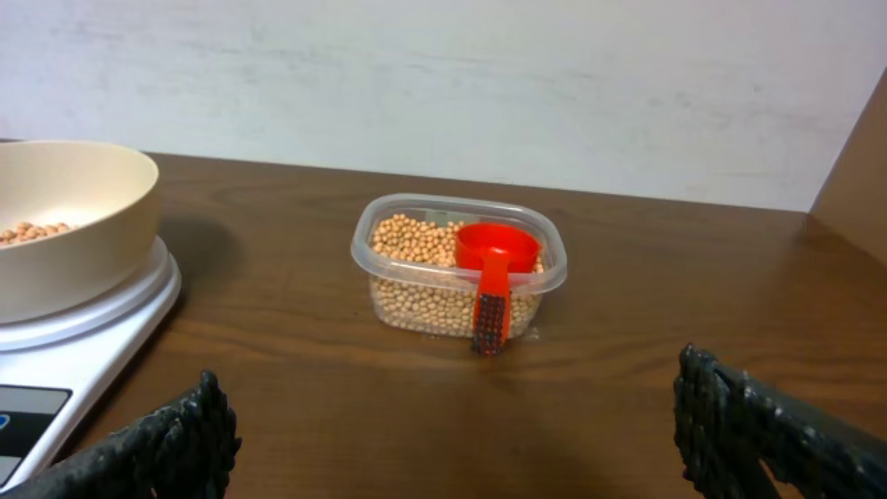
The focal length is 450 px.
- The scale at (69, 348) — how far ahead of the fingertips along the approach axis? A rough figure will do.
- 151 mm.
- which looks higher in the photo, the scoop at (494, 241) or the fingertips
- The scoop at (494, 241).
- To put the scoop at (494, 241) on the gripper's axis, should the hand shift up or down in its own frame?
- Down.
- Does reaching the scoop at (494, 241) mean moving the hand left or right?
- Right.
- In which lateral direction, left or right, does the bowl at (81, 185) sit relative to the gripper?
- Left.
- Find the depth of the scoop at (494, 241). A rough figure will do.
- 366 mm.
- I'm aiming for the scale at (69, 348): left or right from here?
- Left.
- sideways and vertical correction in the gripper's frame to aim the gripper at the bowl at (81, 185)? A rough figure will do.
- Left: 287 mm, down: 31 mm.
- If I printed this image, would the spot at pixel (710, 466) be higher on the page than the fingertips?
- No.
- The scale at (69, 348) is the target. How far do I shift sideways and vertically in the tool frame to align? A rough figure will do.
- Left: 230 mm, down: 101 mm.
